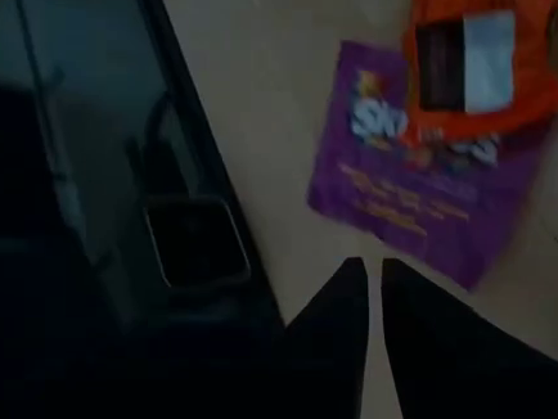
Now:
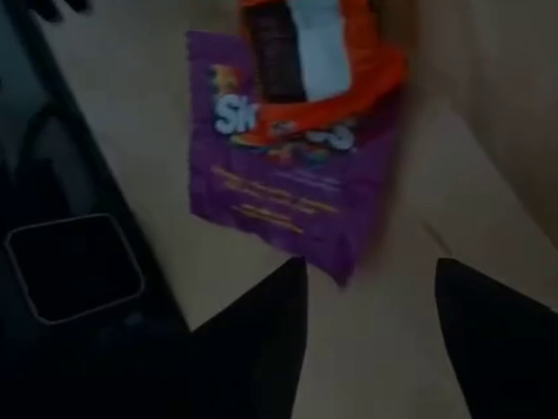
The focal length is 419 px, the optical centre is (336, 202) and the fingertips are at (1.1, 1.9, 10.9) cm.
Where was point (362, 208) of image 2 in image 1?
[497, 217]
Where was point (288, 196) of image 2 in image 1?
[417, 198]
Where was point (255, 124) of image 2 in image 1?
[396, 129]
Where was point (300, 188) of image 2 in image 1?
[431, 192]
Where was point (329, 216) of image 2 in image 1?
[459, 221]
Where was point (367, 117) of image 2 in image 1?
[515, 133]
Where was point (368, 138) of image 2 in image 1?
[511, 152]
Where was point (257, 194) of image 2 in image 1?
[384, 194]
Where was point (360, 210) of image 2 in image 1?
[494, 218]
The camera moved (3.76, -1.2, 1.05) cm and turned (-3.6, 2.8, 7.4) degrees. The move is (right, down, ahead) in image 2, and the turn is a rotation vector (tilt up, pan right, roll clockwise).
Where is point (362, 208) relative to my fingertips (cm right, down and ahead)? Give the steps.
Match in image 1: (497, 217)
Lens distortion: small
Without the rotation = (497, 217) rotated by (3.6, -2.8, -7.4) degrees = (473, 171)
Disparity in x = 473 - 362 = 111 px
Pixels from centre = 473 - 336 = 137 px
Depth = (focal length * move right - pixels from centre * move ahead) / disparity = (419 * 3.76 - 137 * 1.05) / 111 = (1575.44 - 143.85) / 111 = 1431.59 / 111 = 12.9 cm
Right of the camera = (x - centre x) * depth / focal length = (362 - 336) * 12.9 / 419 = 0.8 cm
Down from the camera = (y - centre y) * depth / focal length = (208 - 202) * 12.9 / 419 = 0.2 cm
From the fingertips = (right, down, depth) - fingertips = (0.8, 0.2, 12.9) - (1.1, 1.9, 10.9) = (-0.3, -1.7, 2.0) cm
Would closing now pinch that exact spot? no
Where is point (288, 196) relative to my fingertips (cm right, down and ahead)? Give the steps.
Match in image 1: (417, 198)
Lens distortion: small
Without the rotation = (417, 198) rotated by (3.6, -2.8, -7.4) degrees = (393, 163)
Disparity in x = 393 - 288 = 105 px
Pixels from centre = 393 - 336 = 57 px
Depth = (focal length * move right - pixels from centre * move ahead) / disparity = (419 * 3.76 - 57 * 1.05) / 105 = (1575.44 - 59.85) / 105 = 1515.59 / 105 = 14.4 cm
Right of the camera = (x - centre x) * depth / focal length = (288 - 336) * 14.4 / 419 = -1.6 cm
Down from the camera = (y - centre y) * depth / focal length = (196 - 202) * 14.4 / 419 = -0.2 cm
From the fingertips = (right, down, depth) - fingertips = (-1.6, -0.2, 14.4) - (1.1, 1.9, 10.9) = (-2.7, -2.1, 3.5) cm
Would closing now pinch that exact spot? no
